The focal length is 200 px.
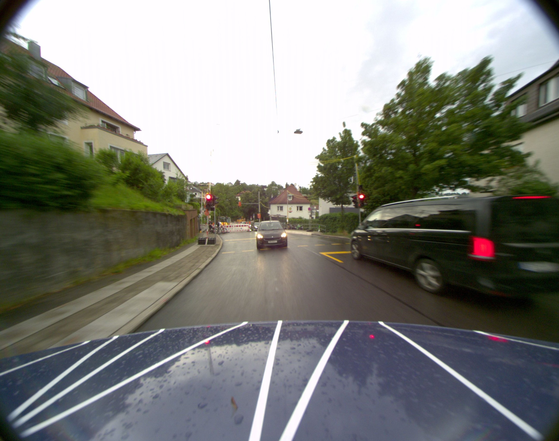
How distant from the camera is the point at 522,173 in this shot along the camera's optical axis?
30.3ft

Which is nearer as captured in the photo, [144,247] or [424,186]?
[144,247]

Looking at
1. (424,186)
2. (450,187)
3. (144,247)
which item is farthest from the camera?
(450,187)

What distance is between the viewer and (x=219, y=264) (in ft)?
25.0

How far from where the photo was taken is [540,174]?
348 inches

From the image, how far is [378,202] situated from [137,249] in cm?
1773

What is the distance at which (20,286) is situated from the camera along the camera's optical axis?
354cm

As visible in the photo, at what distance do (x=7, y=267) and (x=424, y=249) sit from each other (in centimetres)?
752

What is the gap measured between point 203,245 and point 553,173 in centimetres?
1879

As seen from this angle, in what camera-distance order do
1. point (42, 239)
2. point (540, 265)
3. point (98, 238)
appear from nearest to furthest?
point (540, 265) < point (42, 239) < point (98, 238)

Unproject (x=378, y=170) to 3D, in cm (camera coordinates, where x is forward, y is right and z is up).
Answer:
(1124, 563, 298)

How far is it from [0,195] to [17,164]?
1.88 feet

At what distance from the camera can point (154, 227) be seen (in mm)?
8395

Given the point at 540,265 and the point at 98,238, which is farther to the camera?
the point at 98,238

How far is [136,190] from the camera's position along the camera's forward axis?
12.7 metres

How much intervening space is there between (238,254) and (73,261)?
5.87 m

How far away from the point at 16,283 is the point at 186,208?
1320 cm

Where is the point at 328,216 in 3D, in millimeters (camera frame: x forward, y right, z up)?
(24873, 6100, 727)

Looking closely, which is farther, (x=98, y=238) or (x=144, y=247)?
(x=144, y=247)

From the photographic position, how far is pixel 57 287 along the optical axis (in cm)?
414

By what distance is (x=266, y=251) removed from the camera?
10.1 meters

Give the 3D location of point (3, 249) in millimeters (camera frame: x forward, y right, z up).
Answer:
(3340, -4707, -458)

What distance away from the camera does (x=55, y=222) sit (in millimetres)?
4211
